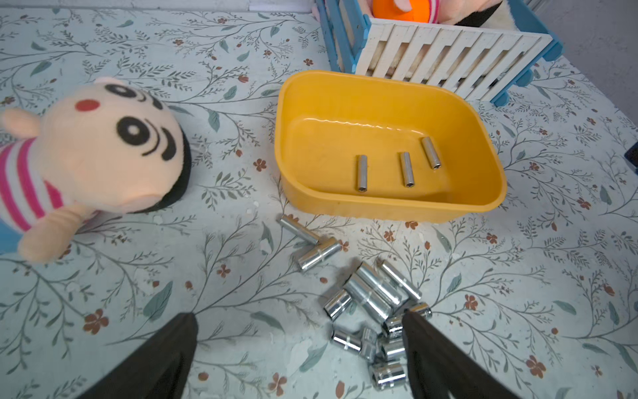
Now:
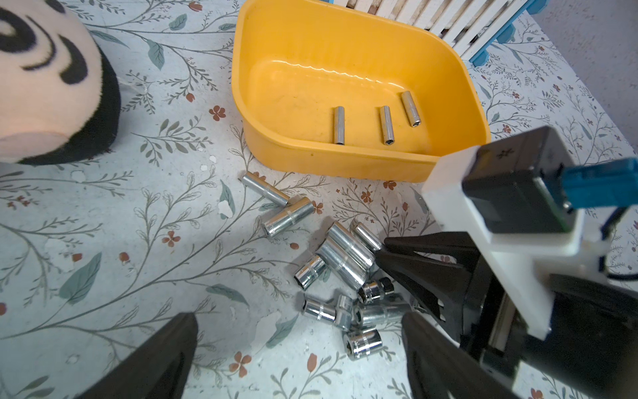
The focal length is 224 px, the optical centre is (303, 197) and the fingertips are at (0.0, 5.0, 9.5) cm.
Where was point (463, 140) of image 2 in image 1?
[480, 183]
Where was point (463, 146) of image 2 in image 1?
[481, 189]
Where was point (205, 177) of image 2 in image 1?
[250, 219]
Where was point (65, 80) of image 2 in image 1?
[164, 158]
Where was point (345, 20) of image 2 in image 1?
[366, 85]
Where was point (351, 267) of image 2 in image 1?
[375, 302]
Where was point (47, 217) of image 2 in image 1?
[136, 252]
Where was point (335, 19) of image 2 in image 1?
[358, 85]
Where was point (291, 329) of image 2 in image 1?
[321, 356]
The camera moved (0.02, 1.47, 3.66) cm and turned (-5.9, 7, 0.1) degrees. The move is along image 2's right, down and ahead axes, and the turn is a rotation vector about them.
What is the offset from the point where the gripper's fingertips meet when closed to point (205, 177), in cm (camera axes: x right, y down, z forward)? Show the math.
Match in image 1: (250, 219)
Lens distortion: small, but non-square pixels can throw off triangulation
Depth ≈ 20.0 cm
Right of the camera ≈ -8.7 cm
Down from the camera ≈ -1.6 cm
From the fingertips = (right, down, depth) − fingertips = (-8.7, -1.6, 20.0) − (0.0, 5.0, 9.5) = (-8.7, -6.6, 10.5) cm
Between the fingers? no
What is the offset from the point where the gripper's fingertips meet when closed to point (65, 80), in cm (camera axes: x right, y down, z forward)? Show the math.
Match in image 1: (164, 158)
Lens distortion: small
With the camera's turn undone = (164, 158) rotated by (5.9, -7, -0.1) degrees = (118, 129)
Disparity in x = 118 − 65 = 53 px
Pixels from centre = 118 − 303 = -185 px
Depth = (focal length × move right − pixels from centre × move ahead) ÷ disparity = (224 × 0.02 − (-185) × 3.66) ÷ 53 = (4.48 − (-677.1)) ÷ 53 = 681.58 ÷ 53 = 12.9 cm
Right of the camera ≈ -13.7 cm
Down from the camera ≈ -6.3 cm
From the fingertips = (right, down, depth) − fingertips = (-13.7, -6.3, 12.9) − (0.0, 5.0, 9.5) = (-13.7, -11.3, 3.4) cm
Between the fingers? no
